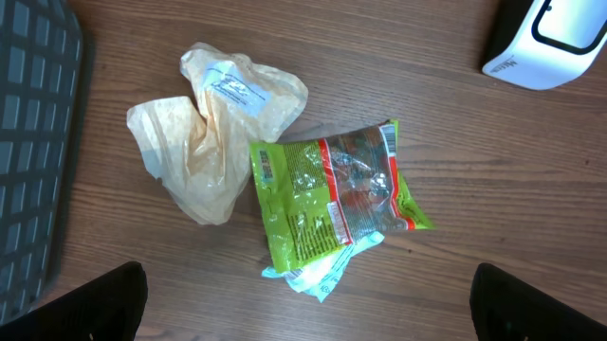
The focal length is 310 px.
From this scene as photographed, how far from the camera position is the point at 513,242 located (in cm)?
39.6

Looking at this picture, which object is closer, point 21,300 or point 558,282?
point 21,300

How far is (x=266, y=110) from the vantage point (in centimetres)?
32.6

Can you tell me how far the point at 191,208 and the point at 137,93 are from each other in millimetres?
150

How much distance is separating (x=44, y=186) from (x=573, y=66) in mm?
558

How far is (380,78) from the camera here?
37.2 centimetres

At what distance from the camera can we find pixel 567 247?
40.2 cm

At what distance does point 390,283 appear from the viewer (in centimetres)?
39.0

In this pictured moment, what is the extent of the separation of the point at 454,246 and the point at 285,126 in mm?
263

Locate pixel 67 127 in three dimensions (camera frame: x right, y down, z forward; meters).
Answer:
(-0.259, -0.048, 0.332)

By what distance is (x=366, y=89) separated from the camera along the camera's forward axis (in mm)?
372

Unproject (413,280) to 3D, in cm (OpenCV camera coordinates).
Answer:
(13.8, 14.0, 39.1)

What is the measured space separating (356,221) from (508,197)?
0.214 m

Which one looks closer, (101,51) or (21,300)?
(21,300)

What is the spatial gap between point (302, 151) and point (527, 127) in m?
0.292

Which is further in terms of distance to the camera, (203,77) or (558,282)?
(558,282)

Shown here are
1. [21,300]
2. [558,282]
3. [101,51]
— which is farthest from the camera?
[558,282]

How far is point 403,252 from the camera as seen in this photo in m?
0.388

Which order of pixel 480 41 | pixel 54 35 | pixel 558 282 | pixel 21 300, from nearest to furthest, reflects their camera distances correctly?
1. pixel 54 35
2. pixel 21 300
3. pixel 480 41
4. pixel 558 282

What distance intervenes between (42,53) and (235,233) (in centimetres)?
25.5

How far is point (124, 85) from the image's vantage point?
13.93 inches

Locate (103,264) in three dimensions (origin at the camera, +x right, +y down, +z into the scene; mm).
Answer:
(-243, 113, 367)

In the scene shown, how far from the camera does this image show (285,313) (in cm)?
38.4
